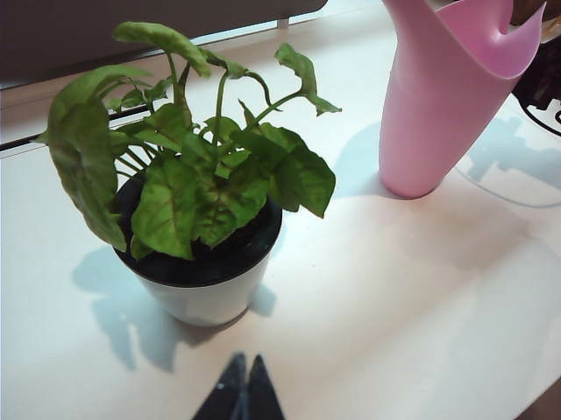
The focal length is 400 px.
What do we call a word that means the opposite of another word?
A word with the opposite meaning is called an antonym.
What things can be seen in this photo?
A potted plant, a pink container, a white surface, a cable and dark gripper tips.
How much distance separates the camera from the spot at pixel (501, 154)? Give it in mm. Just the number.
588
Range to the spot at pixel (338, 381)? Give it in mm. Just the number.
364
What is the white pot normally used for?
Holding soil and a growing plant.
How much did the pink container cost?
The photo can't tell us its price.
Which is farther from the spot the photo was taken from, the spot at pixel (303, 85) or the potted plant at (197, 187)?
spot at pixel (303, 85)
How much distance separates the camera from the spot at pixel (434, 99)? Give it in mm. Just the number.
371
